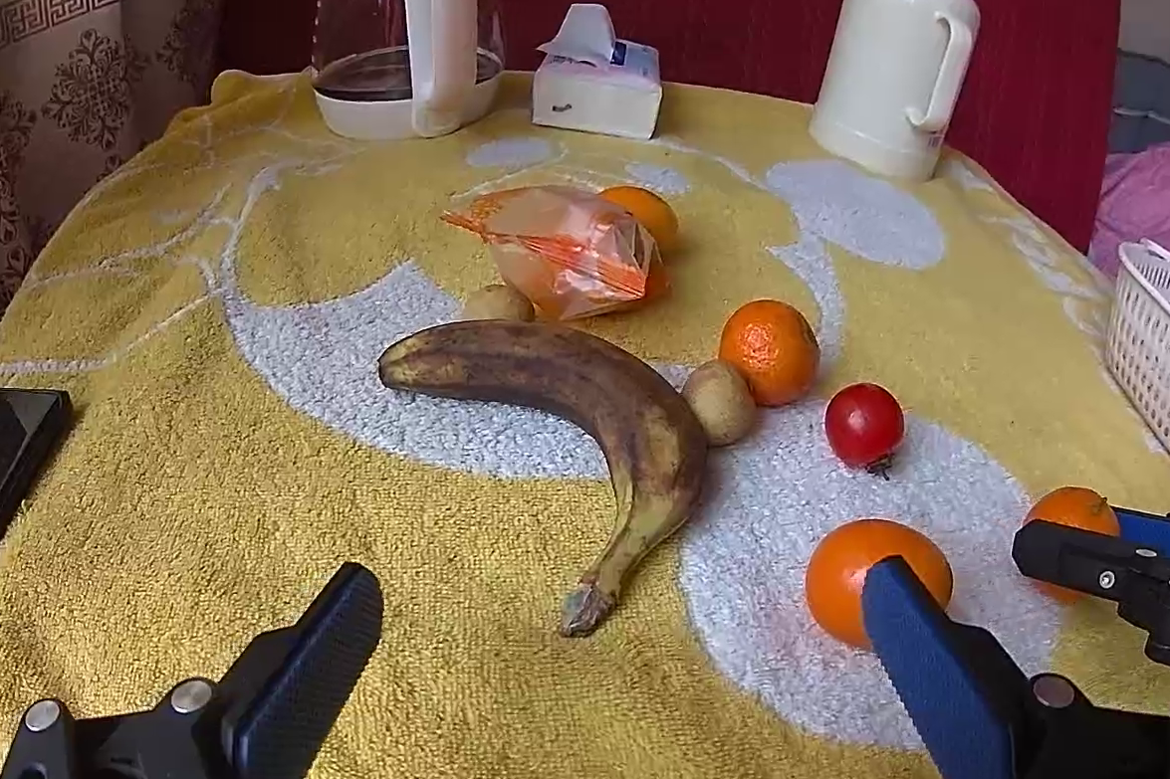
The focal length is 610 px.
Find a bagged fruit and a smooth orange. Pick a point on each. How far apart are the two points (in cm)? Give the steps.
Bagged fruit: at (569, 249), depth ≈ 21.1 cm
Smooth orange: at (768, 339), depth ≈ 21.3 cm
Difference across the image ≈ 7.7 cm
Depth difference = 21.3 - 21.1 = 0.2 cm
Distance = √(difference across the image² + depth difference²) = √(7.7² + 0.2²) = 7.7 cm
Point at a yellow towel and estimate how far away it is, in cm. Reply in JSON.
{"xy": [702, 774], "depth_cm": 12.4}
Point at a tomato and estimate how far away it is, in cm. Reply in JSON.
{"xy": [862, 415], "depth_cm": 19.9}
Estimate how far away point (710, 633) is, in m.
0.158
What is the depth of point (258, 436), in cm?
18.6
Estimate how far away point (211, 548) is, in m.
0.151
